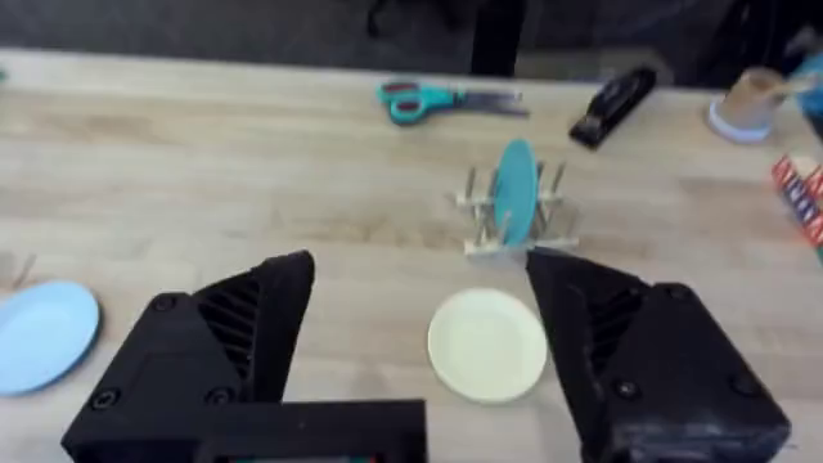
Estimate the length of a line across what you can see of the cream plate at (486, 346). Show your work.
Actual size ≈ 11.5 cm
Edges: (488, 288), (488, 404)
Size in pixels = 404 - 288 = 116 px
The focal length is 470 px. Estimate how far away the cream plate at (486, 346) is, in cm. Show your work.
Depth = focal length · actual size / size in pixels = 470 · 11.5 / 116 = 46.6 cm
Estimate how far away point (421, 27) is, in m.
2.367
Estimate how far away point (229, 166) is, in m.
0.599
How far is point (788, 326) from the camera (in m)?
0.477
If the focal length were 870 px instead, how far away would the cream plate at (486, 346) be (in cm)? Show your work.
Depth = focal length · actual size / size in pixels = 870 · 11.5 / 116 = 86.2 cm
